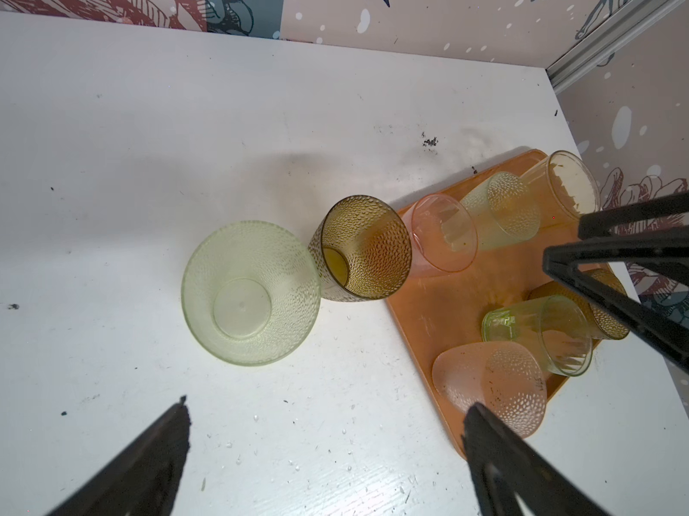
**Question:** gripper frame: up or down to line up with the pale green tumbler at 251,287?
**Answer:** down

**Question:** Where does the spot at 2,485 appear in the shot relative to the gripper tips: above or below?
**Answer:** below

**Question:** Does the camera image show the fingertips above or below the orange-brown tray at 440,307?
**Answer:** below

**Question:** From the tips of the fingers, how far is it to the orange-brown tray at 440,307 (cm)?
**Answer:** 28.2

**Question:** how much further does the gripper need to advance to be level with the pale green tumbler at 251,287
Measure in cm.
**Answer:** 17.0

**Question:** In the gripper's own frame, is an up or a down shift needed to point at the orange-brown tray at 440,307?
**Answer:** down

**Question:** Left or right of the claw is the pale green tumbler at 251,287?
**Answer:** left

